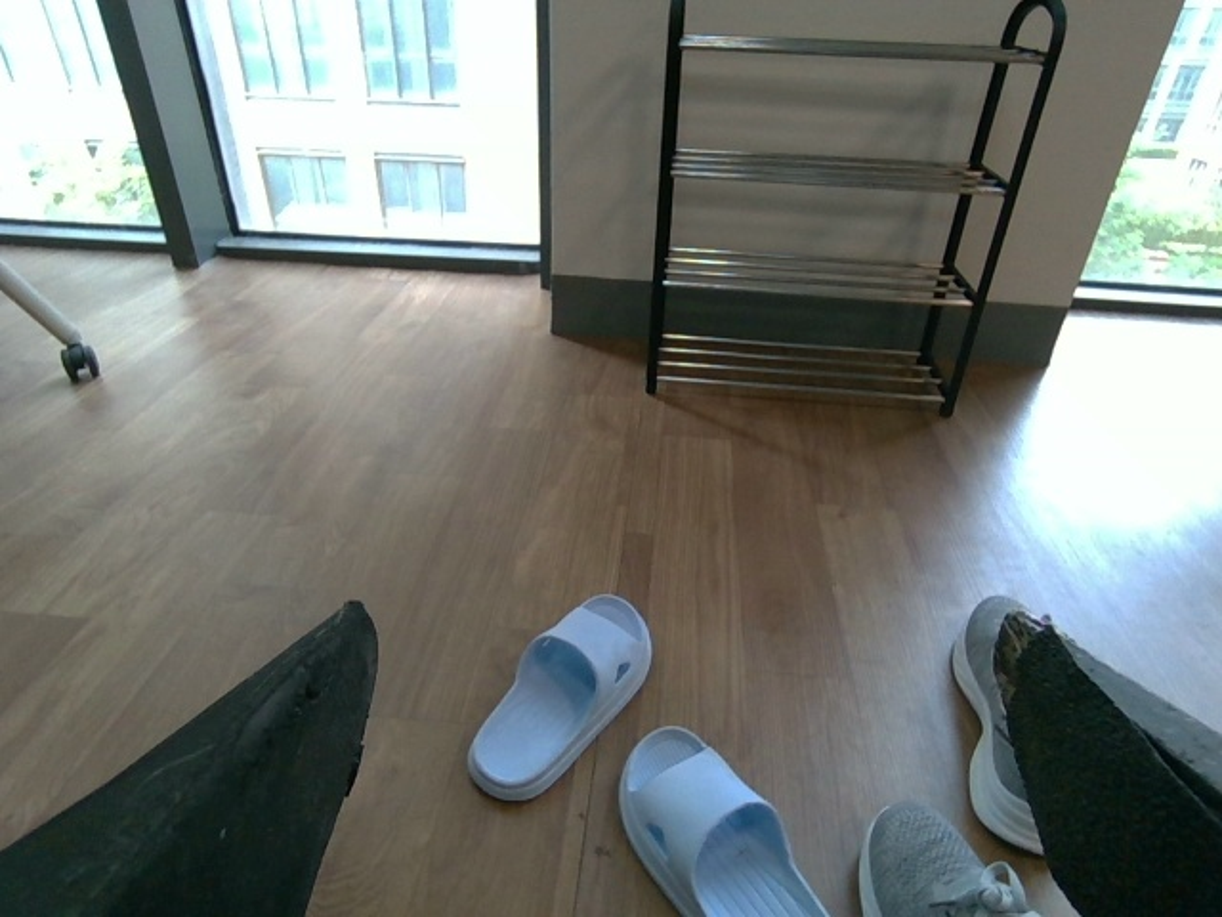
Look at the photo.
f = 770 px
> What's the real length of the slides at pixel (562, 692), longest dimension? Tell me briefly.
Probably 21.8 centimetres.
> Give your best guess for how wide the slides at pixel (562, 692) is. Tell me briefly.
9.7 centimetres or so.
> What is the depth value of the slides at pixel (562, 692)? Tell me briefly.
Somewhere near 67.5 centimetres.
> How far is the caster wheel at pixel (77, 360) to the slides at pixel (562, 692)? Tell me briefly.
Close to 112.5 centimetres.
